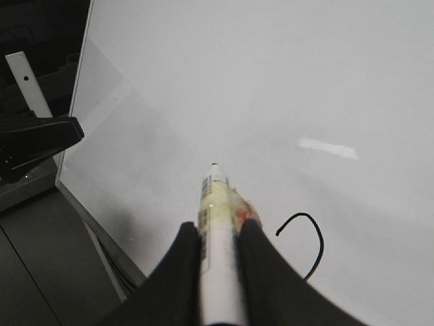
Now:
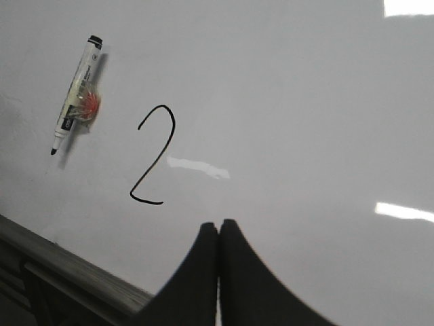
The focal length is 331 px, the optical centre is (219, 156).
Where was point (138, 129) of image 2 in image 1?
[277, 235]
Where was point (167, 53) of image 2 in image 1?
[309, 145]
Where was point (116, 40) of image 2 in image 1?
[247, 114]
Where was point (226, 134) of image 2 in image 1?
[401, 284]
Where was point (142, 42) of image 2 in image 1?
[277, 123]
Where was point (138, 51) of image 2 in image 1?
[273, 133]
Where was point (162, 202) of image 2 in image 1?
out of view
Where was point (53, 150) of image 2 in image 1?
hidden
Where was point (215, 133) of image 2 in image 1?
[384, 277]
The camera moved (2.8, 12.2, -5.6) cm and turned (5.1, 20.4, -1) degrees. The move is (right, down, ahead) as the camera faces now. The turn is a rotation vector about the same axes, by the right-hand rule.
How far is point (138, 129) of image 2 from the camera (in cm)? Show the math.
Match in image 1: (277, 235)
Lens distortion: small
Corrected for the turn = (277, 235) rotated by (-5.1, -20.4, 1) degrees = (156, 267)
Parallax in y = 267 - 129 = 138 px
Pixels from centre = 267 - 156 = 111 px
Depth = (focal length · move down - pixels from centre · move ahead) / parallax = (331 · 12.2 - 111 · (-5.6)) / 138 = (4038.2 - (-621.6)) / 138 = 4659.8 / 138 = 33.8 cm
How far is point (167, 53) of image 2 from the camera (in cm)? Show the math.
Match in image 1: (309, 145)
Lens distortion: small
Corrected for the turn = (309, 145) rotated by (-5.1, -20.4, 1) degrees = (189, 175)
Parallax in y = 175 - 53 = 122 px
Pixels from centre = 175 - 156 = 19 px
Depth = (focal length · move down - pixels from centre · move ahead) / parallax = (331 · 12.2 - 19 · (-5.6)) / 122 = (4038.2 - (-106.4)) / 122 = 4144.6 / 122 = 34.0 cm
